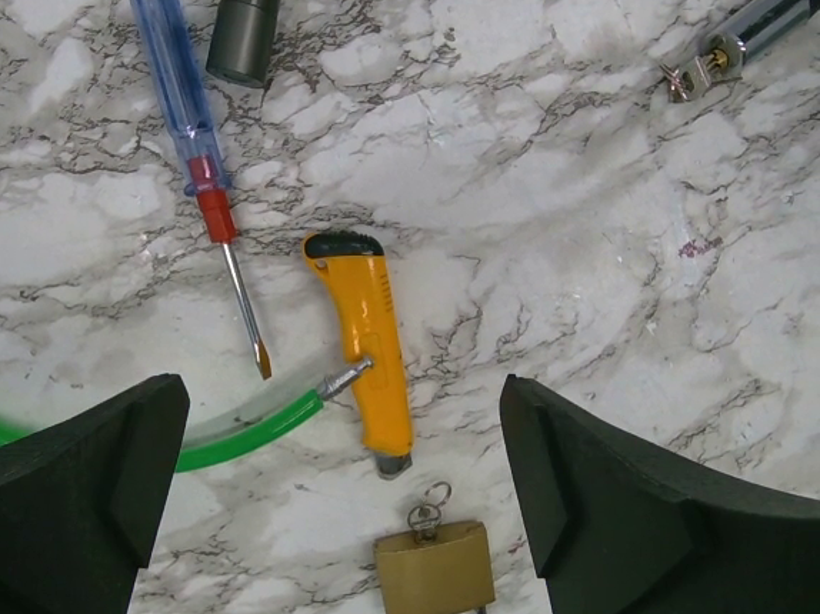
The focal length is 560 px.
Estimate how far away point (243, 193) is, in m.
0.287
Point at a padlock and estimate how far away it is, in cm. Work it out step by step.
Location: (436, 571)
Edge pixels: (378, 580), (490, 565)
Apparent size = √((490 - 378)² + (580 - 565)²) = 113 px
Actual size ≈ 6.6 cm
Depth = focal length × actual size / apparent size = 560 × 6.6 / 113 = 32.7 cm
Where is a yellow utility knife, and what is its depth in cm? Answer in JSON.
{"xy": [366, 344], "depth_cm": 28.7}
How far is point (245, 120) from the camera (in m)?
0.279
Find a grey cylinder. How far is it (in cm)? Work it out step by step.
Location: (245, 30)
Edge pixels: (216, 20), (275, 33)
Apparent size = √((275 - 216)² + (33 - 20)²) = 60 px
Actual size ≈ 2.6 cm
Depth = focal length × actual size / apparent size = 560 × 2.6 / 60 = 24.3 cm
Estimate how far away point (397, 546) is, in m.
0.323
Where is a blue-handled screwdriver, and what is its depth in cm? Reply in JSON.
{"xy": [197, 142], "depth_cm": 26.3}
